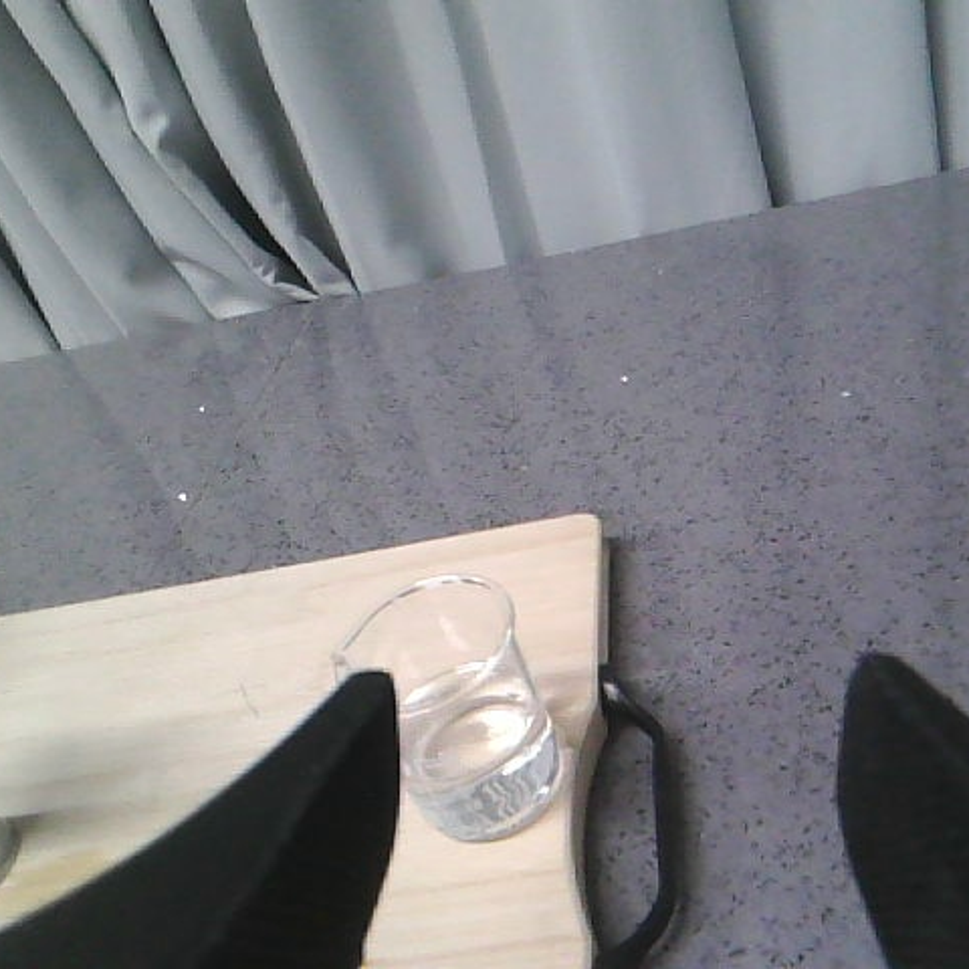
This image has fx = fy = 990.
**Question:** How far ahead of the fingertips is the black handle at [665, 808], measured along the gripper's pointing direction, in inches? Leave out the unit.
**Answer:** 5

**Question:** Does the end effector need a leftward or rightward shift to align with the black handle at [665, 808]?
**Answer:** right

